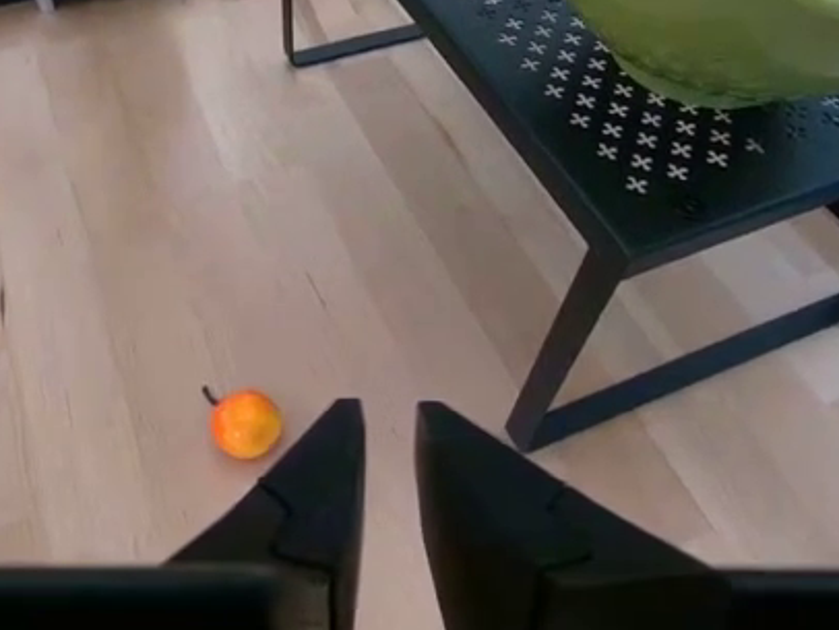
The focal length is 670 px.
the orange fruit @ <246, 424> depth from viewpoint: 30 centimetres
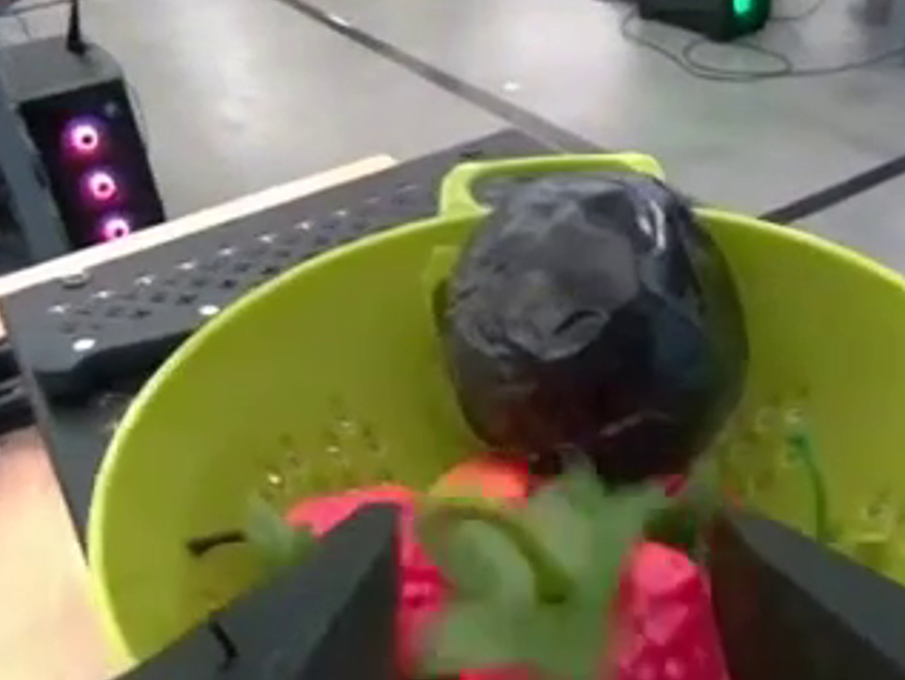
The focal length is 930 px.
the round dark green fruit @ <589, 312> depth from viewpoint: 16 centimetres
